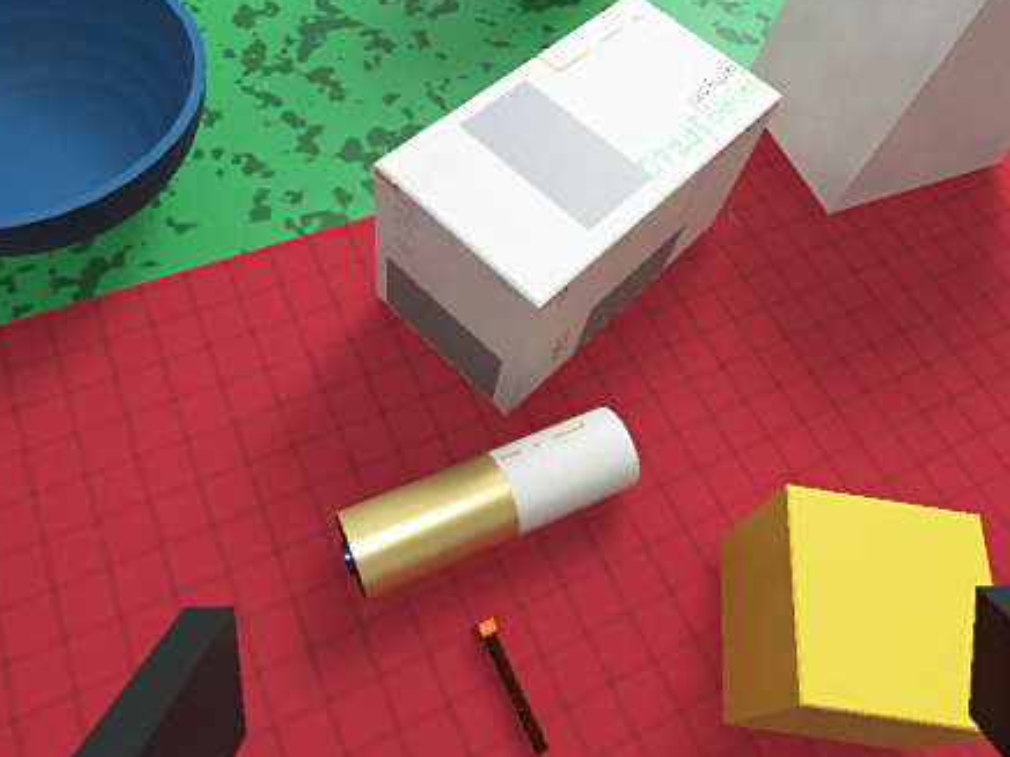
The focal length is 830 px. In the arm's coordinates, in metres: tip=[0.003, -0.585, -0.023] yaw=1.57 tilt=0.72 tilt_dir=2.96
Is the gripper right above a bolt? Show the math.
Bolt: pixel (508, 677)
Spot straight below the gripper: (530, 706)
Gap right in the picture: about -0.006 m
Gap up in the picture: about 0.006 m
Picture right, in the arm's axes = (cos(yaw), sin(yaw)) = (cos(1.57), sin(1.57)) = (0.001, 1.000)
Picture up, in the arm's axes = (-sin(yaw), cos(yaw)) = (-1.000, 0.001)
Move = gap right * picture right + gap up * picture up = -0.006 * (0.001, 1.000) + 0.006 * (-1.000, 0.001) = (-0.006, -0.006) m
Goal = tip + move = (0.003, -0.585) + (-0.006, -0.006) = (-0.003, -0.591) m
Length of the move = sqrt((-0.006)^2 + (-0.006)^2) = 0.008 m
Lined up (within 0.02 m)? 0.008 < 0.02, so yes
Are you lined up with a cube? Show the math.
Cube: pixel (851, 619)
Spot straight below the gripper: (530, 706)
Gap right in the picture: about 0.057 m
Gap up in the picture: about 0.011 m
Picture right, in the arm's axes = (cos(yaw), sin(yaw)) = (cos(1.57), sin(1.57)) = (0.001, 1.000)
Picture up, in the arm's axes = (-sin(yaw), cos(yaw)) = (-1.000, 0.001)
Move = gap right * picture right + gap up * picture up = 0.057 * (0.001, 1.000) + 0.011 * (-1.000, 0.001) = (-0.011, 0.057) m
Goal = tip + move = (0.003, -0.585) + (-0.011, 0.057) = (-0.008, -0.528) m
Length of the move = sqrt((-0.011)^2 + 0.057^2) = 0.058 m
Lined up (within 0.02 m)? 0.058 >= 0.02, so no
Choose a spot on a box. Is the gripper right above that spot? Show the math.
Box: pixel (561, 193)
Spot straight below the gripper: (530, 706)
Gap right in the picture: about 0.002 m
Gap up in the picture: about 0.100 m
Picture right, in the arm's axes = (cos(yaw), sin(yaw)) = (cos(1.57), sin(1.57)) = (0.001, 1.000)
Picture up, in the arm's axes = (-sin(yaw), cos(yaw)) = (-1.000, 0.001)
Move = gap right * picture right + gap up * picture up = 0.002 * (0.001, 1.000) + 0.100 * (-1.000, 0.001) = (-0.100, 0.002) m
Goal = tip + move = (0.003, -0.585) + (-0.100, 0.002) = (-0.097, -0.583) m
Length of the move = sqrt((-0.100)^2 + 0.002^2) = 0.100 m
Lined up (within 0.02 m)? 0.100 >= 0.02, so no
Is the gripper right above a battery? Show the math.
Battery: pixel (485, 501)
Spot straight below the gripper: (530, 706)
Gap right in the picture: about -0.012 m
Gap up in the picture: about 0.040 m
Picture right, in the arm's axes = (cos(yaw), sin(yaw)) = (cos(1.57), sin(1.57)) = (0.001, 1.000)
Picture up, in the arm's axes = (-sin(yaw), cos(yaw)) = (-1.000, 0.001)
Move = gap right * picture right + gap up * picture up = -0.012 * (0.001, 1.000) + 0.040 * (-1.000, 0.001) = (-0.040, -0.012) m
Goal = tip + move = (0.003, -0.585) + (-0.040, -0.012) = (-0.037, -0.597) m
Length of the move = sqrt((-0.040)^2 + (-0.012)^2) = 0.042 m
Lined up (within 0.02 m)? 0.042 >= 0.02, so no
